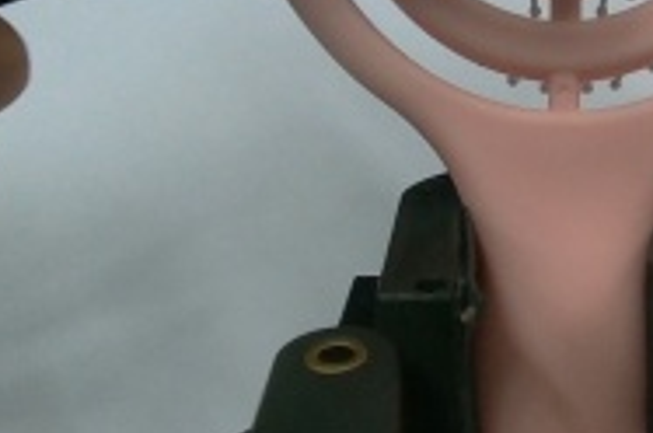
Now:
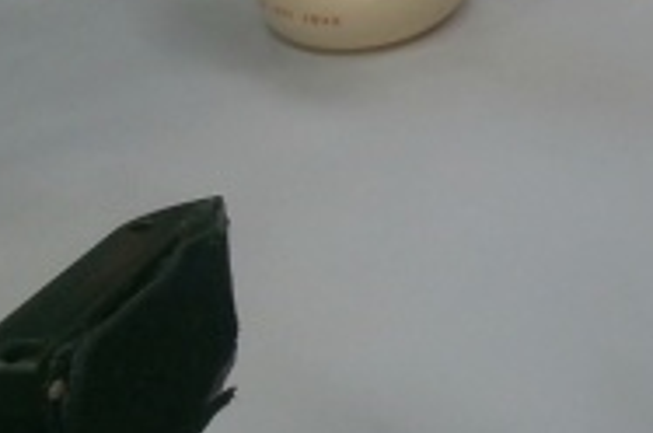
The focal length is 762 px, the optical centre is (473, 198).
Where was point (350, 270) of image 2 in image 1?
out of view
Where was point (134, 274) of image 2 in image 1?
on the gripper
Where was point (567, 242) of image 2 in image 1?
out of view
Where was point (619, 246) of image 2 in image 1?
out of view
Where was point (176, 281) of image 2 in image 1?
on the gripper
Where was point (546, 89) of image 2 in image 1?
out of view
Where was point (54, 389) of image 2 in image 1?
on the gripper
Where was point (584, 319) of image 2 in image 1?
out of view
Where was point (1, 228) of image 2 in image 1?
out of view
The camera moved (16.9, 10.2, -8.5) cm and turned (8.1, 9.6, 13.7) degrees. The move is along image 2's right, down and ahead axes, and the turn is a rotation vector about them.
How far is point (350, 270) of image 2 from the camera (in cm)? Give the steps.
In image 1: out of view, so can't triangulate
Estimated depth ≈ 23.8 cm
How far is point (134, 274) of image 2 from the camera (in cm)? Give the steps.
In image 1: it moves with the camera, so can't triangulate
Estimated depth ≈ 7.3 cm
